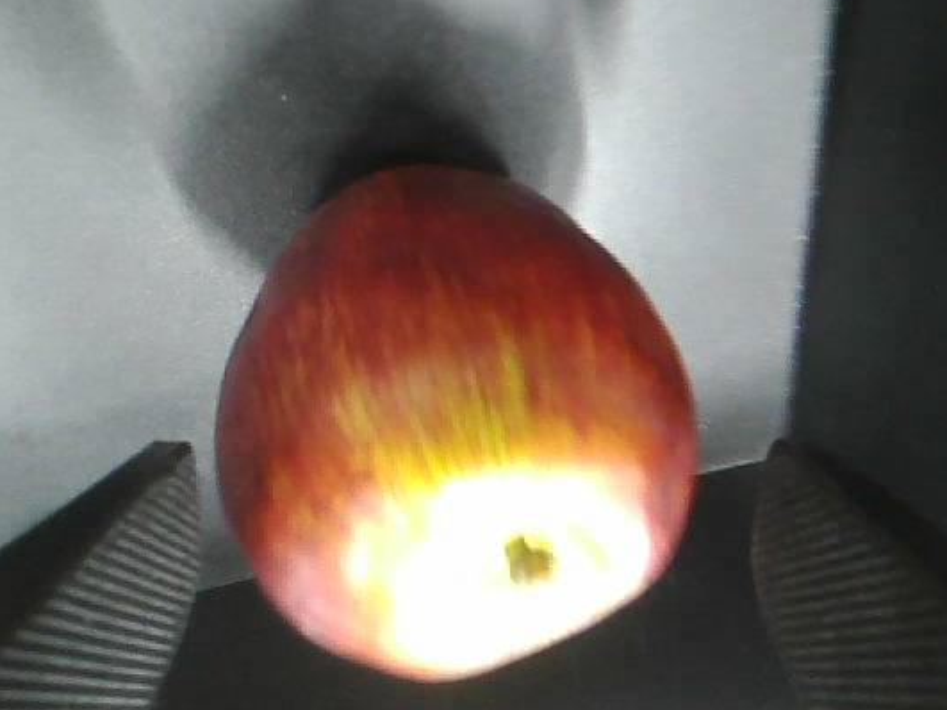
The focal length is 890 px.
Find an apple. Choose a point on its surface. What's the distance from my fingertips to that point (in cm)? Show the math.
Where the fingertips would meet: pixel (479, 517), depth ~ 12.0 cm
Apple: pixel (455, 416), depth ~ 11.0 cm
Ahead = object depth - fingertip depth = 11.0 - 12.0 = -1.0 cm
Right of the fingertips ~ -0.3 cm
Down from the fingertips ~ -1.5 cm
Total distance = sqrt(ahead**2 + right**2 + down**2) = sqrt((-1.0)**2 + (-0.3)**2 + (-1.5)**2) = 1.8 cm
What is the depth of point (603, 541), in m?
0.12
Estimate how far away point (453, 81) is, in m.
0.15
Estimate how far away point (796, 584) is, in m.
0.11
